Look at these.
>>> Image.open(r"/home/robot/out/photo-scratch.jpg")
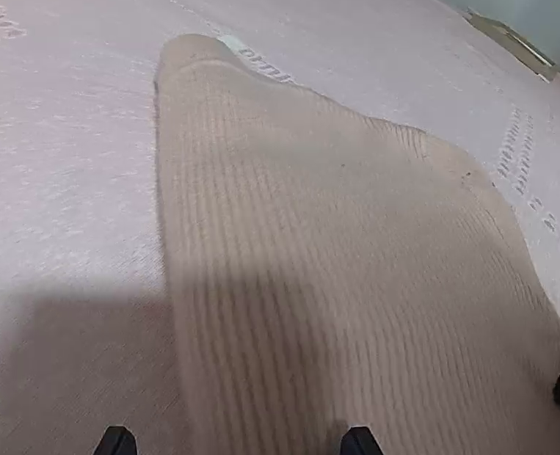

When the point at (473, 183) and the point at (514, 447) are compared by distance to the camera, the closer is the point at (514, 447).
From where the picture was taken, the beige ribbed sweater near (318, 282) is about 17 centimetres away.
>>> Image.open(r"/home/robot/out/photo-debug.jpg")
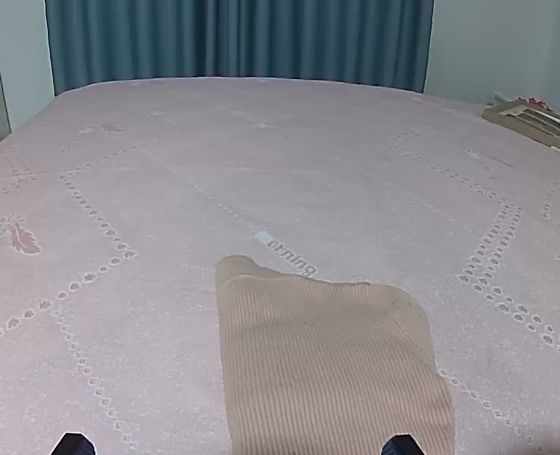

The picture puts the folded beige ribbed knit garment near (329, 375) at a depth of 38 centimetres.
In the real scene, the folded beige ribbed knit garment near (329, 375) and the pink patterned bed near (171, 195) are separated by 49 centimetres, point to point.
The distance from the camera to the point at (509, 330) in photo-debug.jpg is 53 centimetres.
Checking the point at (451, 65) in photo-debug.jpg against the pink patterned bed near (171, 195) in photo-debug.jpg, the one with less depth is the pink patterned bed near (171, 195) in photo-debug.jpg.
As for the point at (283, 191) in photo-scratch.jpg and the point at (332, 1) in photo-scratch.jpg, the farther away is the point at (332, 1) in photo-scratch.jpg.
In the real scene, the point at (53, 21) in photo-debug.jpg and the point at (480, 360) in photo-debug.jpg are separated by 229 centimetres, point to point.
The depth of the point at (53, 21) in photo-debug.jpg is 189 centimetres.
